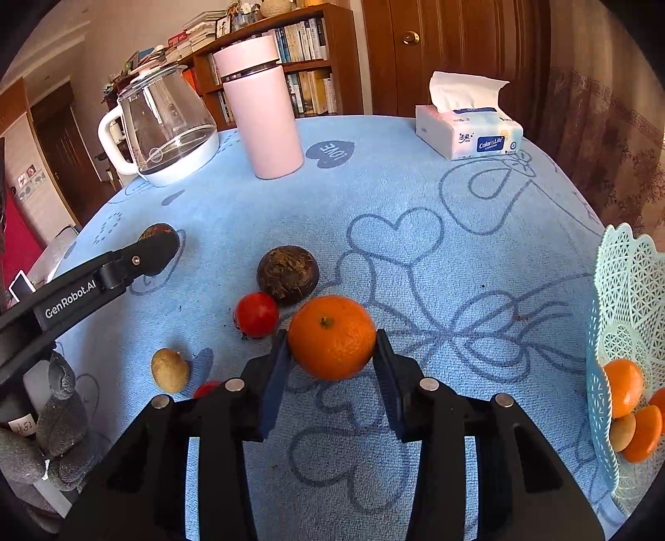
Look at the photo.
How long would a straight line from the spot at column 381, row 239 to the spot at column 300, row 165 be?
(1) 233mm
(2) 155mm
2
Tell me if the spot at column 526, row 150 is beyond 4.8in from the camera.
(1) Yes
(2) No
1
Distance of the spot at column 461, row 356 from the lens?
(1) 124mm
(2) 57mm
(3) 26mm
1
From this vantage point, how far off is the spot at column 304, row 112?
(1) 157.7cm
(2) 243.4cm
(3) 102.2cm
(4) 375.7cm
3
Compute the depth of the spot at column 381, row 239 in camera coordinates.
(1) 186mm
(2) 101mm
1
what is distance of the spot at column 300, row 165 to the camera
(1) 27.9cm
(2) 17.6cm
1
